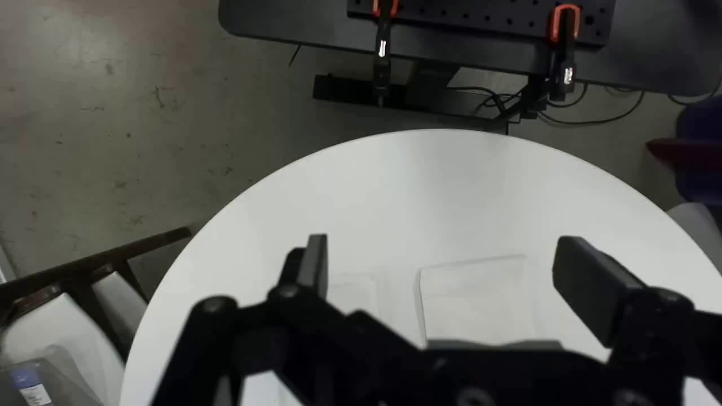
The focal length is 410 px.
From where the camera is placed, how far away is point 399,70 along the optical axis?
1.317 metres

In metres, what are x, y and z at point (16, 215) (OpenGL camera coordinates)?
(-1.219, -0.037, -1.457)

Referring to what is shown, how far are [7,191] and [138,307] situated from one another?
92.3 cm

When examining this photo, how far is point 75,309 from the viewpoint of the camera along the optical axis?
769 millimetres

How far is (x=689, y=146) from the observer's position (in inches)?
47.10

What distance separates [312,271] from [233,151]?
1362mm

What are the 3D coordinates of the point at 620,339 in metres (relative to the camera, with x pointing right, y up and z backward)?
(0.058, -0.030, -0.093)

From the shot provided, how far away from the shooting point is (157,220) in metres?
1.435

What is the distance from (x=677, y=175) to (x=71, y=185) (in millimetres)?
2048

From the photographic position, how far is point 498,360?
9.3 centimetres

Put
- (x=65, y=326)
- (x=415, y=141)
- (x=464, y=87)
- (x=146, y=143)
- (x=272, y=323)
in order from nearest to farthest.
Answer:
(x=272, y=323), (x=415, y=141), (x=65, y=326), (x=464, y=87), (x=146, y=143)

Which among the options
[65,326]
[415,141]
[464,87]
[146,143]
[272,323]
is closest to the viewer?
[272,323]

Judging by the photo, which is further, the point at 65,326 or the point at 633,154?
the point at 633,154

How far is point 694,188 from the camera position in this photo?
4.274 ft

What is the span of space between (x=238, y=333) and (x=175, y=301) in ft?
1.829

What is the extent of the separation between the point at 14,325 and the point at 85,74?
959 millimetres

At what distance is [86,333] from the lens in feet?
2.531

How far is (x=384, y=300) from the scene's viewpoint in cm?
57.8

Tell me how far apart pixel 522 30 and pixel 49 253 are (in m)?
1.660

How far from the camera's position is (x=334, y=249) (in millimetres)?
581

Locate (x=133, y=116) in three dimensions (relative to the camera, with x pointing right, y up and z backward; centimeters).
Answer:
(-78.2, 30.1, -141.2)

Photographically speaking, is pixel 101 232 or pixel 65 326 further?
pixel 101 232

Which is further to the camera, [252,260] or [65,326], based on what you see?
[65,326]
